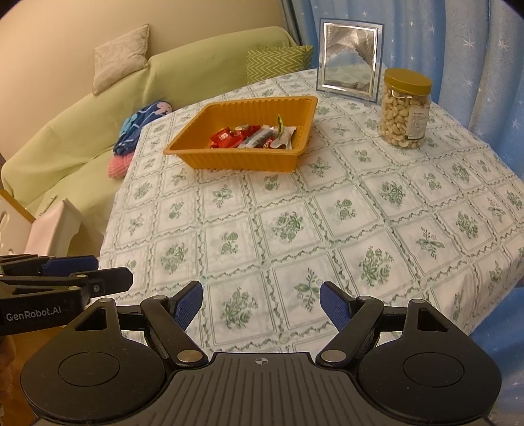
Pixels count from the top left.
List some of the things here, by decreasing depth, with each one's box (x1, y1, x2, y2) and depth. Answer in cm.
green sofa: [1, 27, 295, 255]; 143.6 cm
blue patterned cloth: [113, 102, 172, 156]; 115.2 cm
pink cushion: [108, 152, 134, 179]; 112.3 cm
green zigzag pillow: [246, 46, 313, 84]; 111.7 cm
beige pillow: [92, 24, 149, 95]; 111.1 cm
orange plastic basket: [163, 96, 318, 172]; 49.3 cm
red candy packet: [211, 127, 243, 148]; 47.4 cm
silver picture frame: [317, 19, 384, 103]; 46.9 cm
silver snack packet: [237, 126, 278, 148]; 45.9 cm
silver snack packet: [270, 126, 296, 150]; 44.6 cm
plastic jar of nuts: [379, 68, 432, 148]; 33.6 cm

